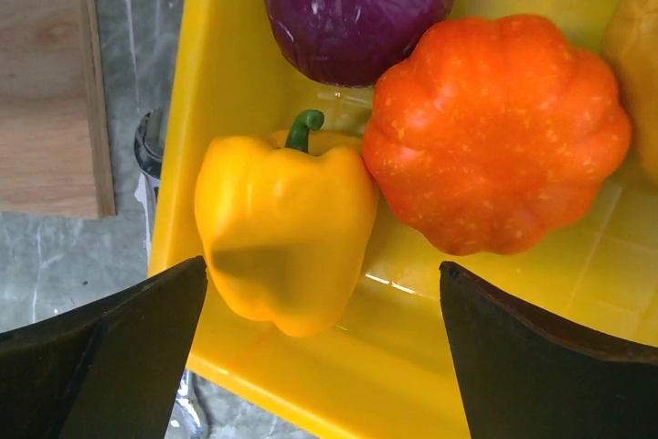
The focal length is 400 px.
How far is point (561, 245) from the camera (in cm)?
17.0
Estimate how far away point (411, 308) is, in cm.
19.9
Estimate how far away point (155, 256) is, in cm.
17.3
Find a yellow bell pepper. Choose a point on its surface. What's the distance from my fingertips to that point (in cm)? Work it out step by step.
Where the fingertips would meet: pixel (319, 267), depth: about 14.9 cm
Yellow bell pepper: pixel (286, 198), depth: about 13.9 cm
Ahead = object depth - fingertip depth = 13.9 - 14.9 = -1.0 cm
Right of the fingertips: about -1.1 cm
Down from the fingertips: about -2.5 cm
Straight-line distance = sqrt(ahead^2 + right^2 + down^2) = sqrt((-1.0)^2 + (-1.1)^2 + (-2.5)^2) = 2.9 cm
